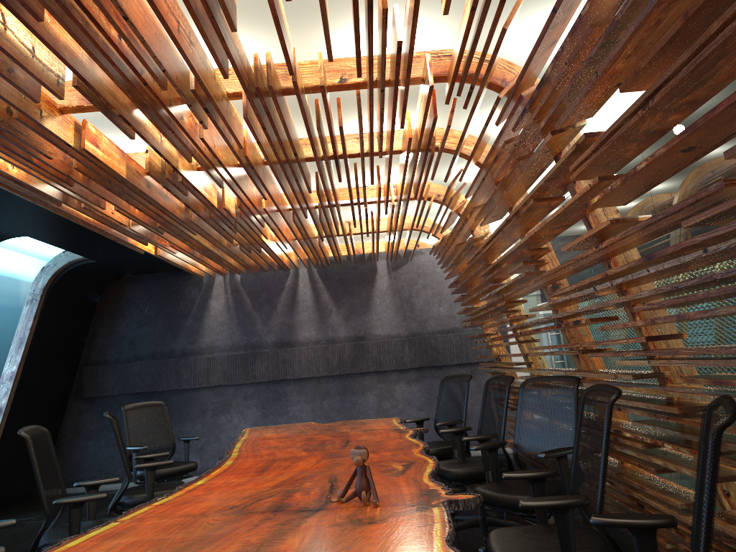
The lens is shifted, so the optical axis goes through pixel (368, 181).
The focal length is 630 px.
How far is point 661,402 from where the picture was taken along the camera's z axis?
128 inches

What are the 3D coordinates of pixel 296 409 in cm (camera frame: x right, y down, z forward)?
(-106, 338, 934)

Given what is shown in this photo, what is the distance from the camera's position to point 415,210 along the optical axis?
6.85 m

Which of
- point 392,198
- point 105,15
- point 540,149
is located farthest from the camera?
point 392,198

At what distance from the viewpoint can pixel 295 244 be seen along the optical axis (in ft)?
27.2

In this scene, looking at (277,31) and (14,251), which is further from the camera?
(14,251)

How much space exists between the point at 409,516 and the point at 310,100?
3.44 m

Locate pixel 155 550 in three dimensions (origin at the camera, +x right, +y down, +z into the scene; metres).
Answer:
(-0.80, 1.40, 2.38)

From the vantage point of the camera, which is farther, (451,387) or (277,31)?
(451,387)

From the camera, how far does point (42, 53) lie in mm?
3164

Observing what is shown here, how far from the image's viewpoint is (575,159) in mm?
3265

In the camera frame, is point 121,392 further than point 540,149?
Yes

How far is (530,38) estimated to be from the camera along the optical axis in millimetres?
4530

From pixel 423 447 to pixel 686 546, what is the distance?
1.70 meters

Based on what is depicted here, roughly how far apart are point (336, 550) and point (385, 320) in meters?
7.56

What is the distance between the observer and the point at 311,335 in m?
9.63

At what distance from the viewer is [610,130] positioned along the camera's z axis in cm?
268

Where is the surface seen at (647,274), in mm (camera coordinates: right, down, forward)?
(1234, 410, 2785)

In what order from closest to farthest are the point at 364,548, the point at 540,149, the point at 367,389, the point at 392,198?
the point at 364,548
the point at 540,149
the point at 392,198
the point at 367,389

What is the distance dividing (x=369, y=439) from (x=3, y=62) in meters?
3.91

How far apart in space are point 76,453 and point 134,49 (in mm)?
8392

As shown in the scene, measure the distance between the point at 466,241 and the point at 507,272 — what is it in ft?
5.77

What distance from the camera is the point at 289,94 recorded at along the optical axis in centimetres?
397
